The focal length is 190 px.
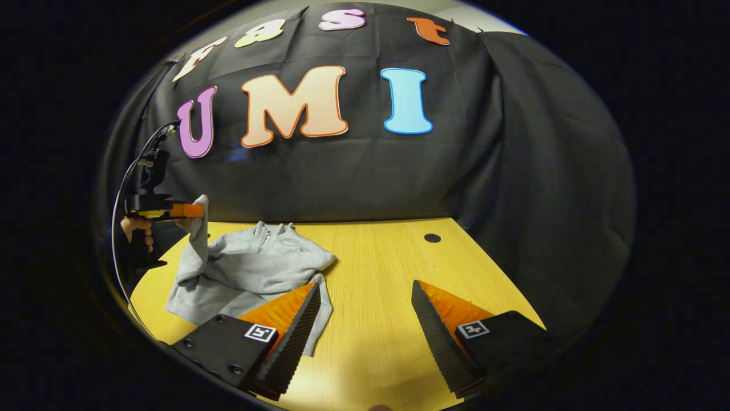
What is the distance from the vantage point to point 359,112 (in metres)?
0.52

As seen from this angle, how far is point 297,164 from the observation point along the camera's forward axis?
572mm

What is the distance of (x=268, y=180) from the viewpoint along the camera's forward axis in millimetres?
586

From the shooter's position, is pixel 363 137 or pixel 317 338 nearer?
pixel 317 338

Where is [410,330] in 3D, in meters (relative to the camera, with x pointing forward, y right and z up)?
(0.261, 0.083, -0.252)

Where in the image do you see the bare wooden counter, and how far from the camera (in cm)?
[388, 296], 35.0 cm

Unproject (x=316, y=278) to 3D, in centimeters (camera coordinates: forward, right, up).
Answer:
(37.5, -10.9, -17.6)

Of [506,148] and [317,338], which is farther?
[506,148]

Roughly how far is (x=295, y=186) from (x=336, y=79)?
1.499ft

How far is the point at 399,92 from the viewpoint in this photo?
0.50m

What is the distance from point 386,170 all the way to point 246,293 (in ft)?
1.89

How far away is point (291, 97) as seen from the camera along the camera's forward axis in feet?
1.52

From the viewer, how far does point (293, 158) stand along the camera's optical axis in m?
0.56

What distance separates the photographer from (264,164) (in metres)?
0.56

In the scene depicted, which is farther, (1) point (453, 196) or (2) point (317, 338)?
(1) point (453, 196)

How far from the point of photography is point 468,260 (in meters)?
0.44

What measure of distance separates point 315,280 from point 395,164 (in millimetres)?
468

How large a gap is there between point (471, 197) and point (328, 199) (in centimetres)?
55.7
